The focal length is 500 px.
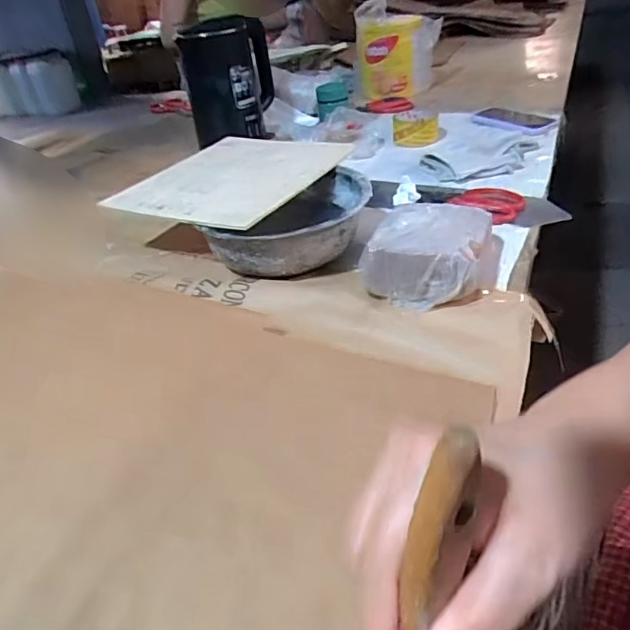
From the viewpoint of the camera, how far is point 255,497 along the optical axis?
1.139 ft

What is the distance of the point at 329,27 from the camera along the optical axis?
8.218ft

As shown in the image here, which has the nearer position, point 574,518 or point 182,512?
point 574,518

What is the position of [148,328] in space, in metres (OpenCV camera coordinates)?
(-0.154, 0.012, 0.465)

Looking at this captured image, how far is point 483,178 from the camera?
0.769 metres

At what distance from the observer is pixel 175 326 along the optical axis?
1.535 feet

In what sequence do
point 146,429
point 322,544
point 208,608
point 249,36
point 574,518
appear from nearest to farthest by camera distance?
point 574,518 → point 208,608 → point 322,544 → point 146,429 → point 249,36

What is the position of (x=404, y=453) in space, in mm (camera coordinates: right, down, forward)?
(33, 51, 185)

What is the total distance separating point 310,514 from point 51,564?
0.161 m

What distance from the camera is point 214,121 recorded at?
1174mm

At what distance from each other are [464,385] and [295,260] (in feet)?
0.787

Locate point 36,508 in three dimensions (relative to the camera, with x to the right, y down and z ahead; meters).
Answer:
(-0.186, 0.129, 0.336)

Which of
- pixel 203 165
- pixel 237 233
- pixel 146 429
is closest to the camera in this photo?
pixel 146 429

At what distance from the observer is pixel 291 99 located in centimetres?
121.4

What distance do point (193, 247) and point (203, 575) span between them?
473 mm

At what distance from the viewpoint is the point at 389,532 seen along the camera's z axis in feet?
0.558

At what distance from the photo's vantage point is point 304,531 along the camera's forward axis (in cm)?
32.6

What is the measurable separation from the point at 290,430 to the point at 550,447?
24.1 centimetres

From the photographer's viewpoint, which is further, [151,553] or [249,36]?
[249,36]

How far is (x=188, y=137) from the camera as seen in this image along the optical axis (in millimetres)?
1249

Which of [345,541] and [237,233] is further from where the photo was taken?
[237,233]

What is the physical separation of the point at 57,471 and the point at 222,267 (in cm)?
32.8
